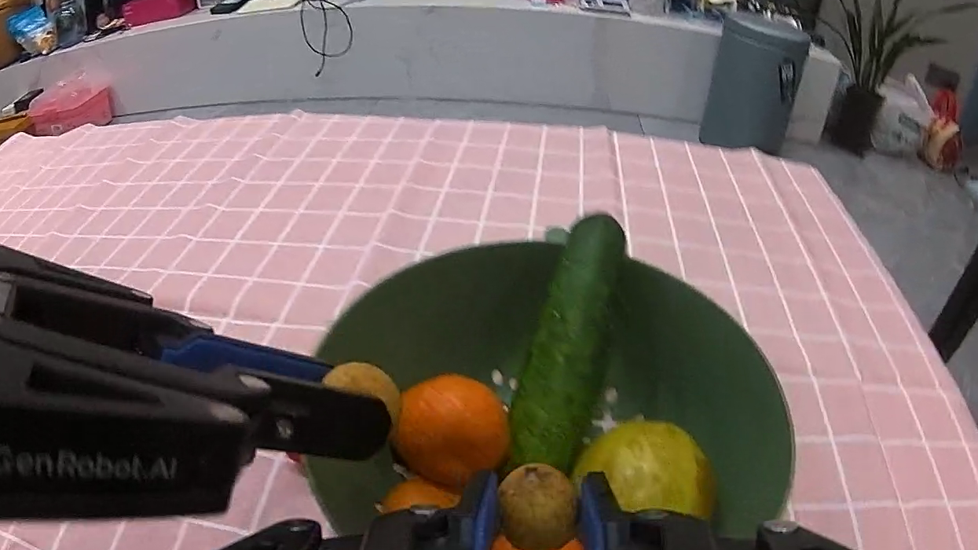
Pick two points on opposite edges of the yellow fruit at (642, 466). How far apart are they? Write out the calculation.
Actual size ≈ 5.8 cm
Endpoints: (578, 458), (713, 475)
Size in the image = √((713 − 578)² + (475 − 458)²) = 136 px
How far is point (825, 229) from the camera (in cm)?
50.3
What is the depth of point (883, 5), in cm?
150.1
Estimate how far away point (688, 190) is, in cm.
52.5
